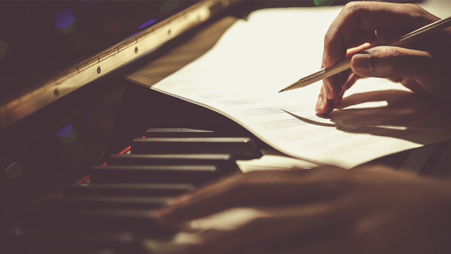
### how long is the black piano key located at (97,221)
In cm, please. Digits only.
9.0

### How wide is the black piano key located at (97,221) from the gripper's point of view? In cm, please. Digits only.
1.2

### What distance is the black piano key located at (97,221) from the camera at? In cm, please. Digits only.
25.9

